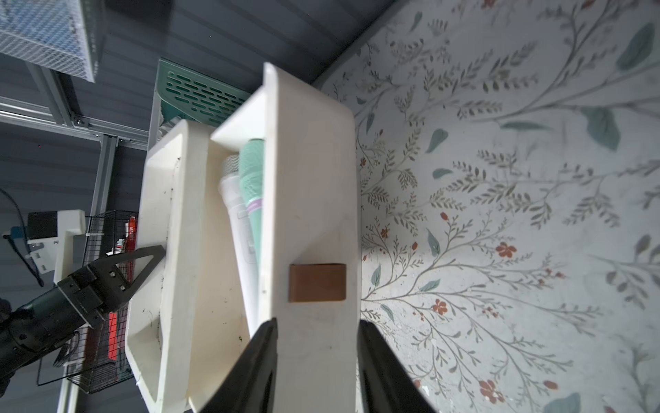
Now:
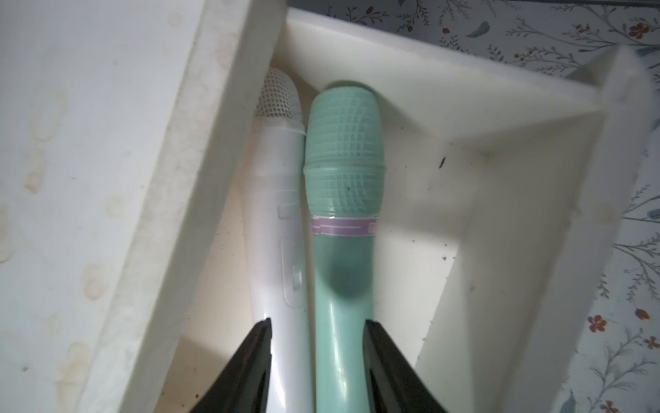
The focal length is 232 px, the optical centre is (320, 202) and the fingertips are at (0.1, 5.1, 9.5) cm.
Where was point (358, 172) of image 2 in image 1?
[247, 178]
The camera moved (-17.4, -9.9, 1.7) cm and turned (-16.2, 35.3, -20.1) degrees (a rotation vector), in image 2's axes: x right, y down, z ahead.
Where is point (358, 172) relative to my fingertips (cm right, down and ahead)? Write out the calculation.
Match in image 1: (247, 178)
Lens distortion: small
Without the rotation = (247, 178) rotated by (16.2, -35.3, 20.1) degrees = (34, -10)
Parallax in x = 34 - 358 = -324 px
Pixels from centre = 34 - 320 = -286 px
Depth = (focal length * move right - pixels from centre * move ahead) / parallax = (232 * (-17.4) - (-286) * 1.7) / (-324) = (-4036.8 - (-486.2)) / (-324) = -3550.6 / (-324) = 11.0 cm
Right of the camera = (x - centre x) * depth / focal length = (358 - 320) * 11.0 / 232 = 1.8 cm
Down from the camera = (y - centre y) * depth / focal length = (172 - 202) * 11.0 / 232 = -1.4 cm
From the fingertips = (right, down, depth) - fingertips = (1.8, -1.4, 11.0) - (0.1, 5.1, 9.5) = (1.7, -6.5, 1.5) cm
Between the fingers? no
